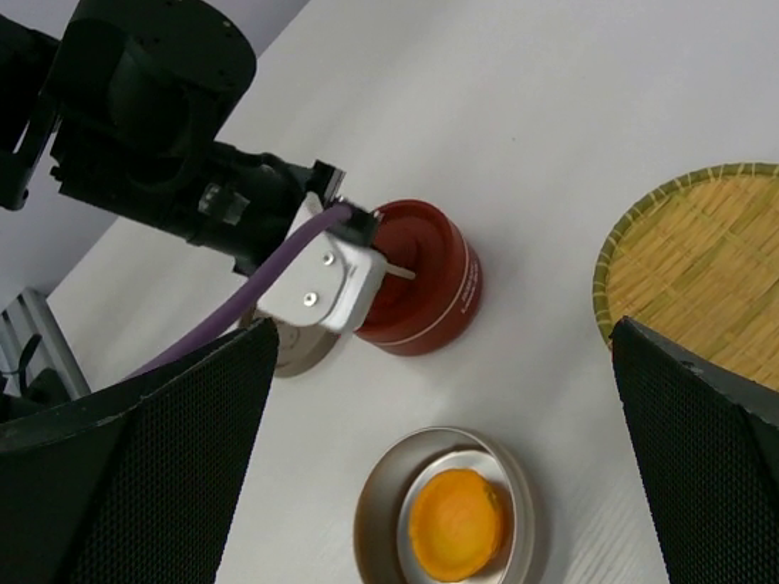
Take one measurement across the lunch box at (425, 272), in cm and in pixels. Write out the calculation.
True span ≈ 11.4 cm
Edge pixels: (411, 356), (437, 209)
Apparent span = √((437 − 411)² + (356 − 209)²) = 149 px
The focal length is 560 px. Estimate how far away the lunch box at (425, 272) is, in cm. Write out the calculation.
Depth = focal length × true span / apparent span = 560 × 11.4 / 149 = 42.8 cm
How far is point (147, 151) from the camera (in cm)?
25.7
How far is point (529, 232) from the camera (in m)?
0.46
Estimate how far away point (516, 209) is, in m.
0.48
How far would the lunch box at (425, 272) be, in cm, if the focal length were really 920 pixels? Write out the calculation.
Depth = focal length × true span / apparent span = 920 × 11.4 / 149 = 70.4 cm
